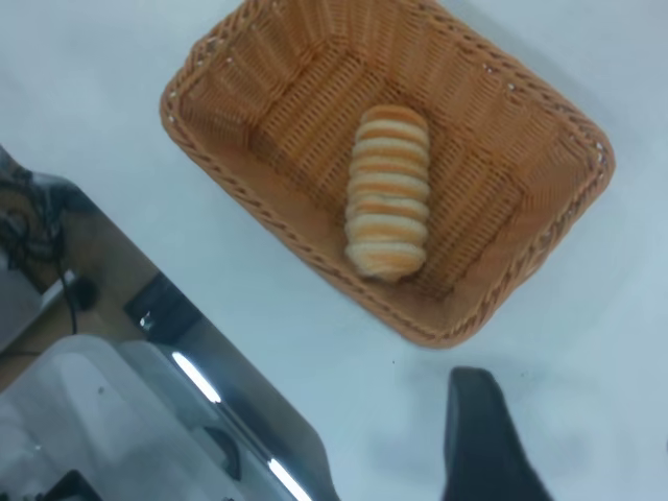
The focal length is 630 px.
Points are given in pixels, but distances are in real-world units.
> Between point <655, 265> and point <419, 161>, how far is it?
Approximately 0.206m
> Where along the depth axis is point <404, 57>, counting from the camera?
Approximately 0.513m
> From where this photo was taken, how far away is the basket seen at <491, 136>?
Approximately 0.510m
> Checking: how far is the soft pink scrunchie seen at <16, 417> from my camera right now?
Soft pink scrunchie not visible
